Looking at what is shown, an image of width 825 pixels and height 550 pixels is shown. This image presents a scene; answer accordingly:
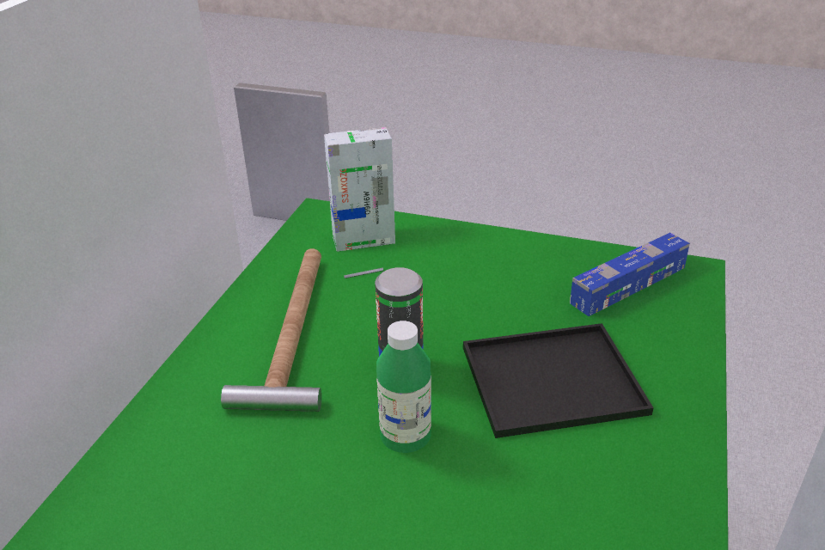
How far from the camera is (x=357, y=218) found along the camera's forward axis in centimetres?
114.2

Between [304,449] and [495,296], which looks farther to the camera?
[495,296]

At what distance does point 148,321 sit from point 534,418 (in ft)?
2.061

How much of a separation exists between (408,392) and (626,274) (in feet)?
1.293

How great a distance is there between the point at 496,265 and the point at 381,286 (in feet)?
1.012

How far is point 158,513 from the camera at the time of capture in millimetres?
781

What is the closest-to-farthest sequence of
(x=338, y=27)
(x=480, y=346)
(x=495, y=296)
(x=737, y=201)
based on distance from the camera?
(x=480, y=346) → (x=495, y=296) → (x=737, y=201) → (x=338, y=27)

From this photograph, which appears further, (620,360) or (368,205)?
(368,205)

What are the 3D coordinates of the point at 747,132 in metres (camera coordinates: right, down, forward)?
(1.434, -0.609, 3.357)

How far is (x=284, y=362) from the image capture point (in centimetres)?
92.9

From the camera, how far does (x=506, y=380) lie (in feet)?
3.043

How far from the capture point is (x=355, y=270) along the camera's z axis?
1.126 metres

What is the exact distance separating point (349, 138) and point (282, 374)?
0.354 m

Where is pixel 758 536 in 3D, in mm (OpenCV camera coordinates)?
(749, 566, 1696)

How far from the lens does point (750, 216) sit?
2.793m

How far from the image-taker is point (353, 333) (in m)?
1.009

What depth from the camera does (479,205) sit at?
2.884 meters

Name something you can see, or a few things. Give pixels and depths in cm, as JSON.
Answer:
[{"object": "hammer", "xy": [283, 357], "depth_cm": 93.5}, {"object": "bottle", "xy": [404, 390], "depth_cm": 78.9}]
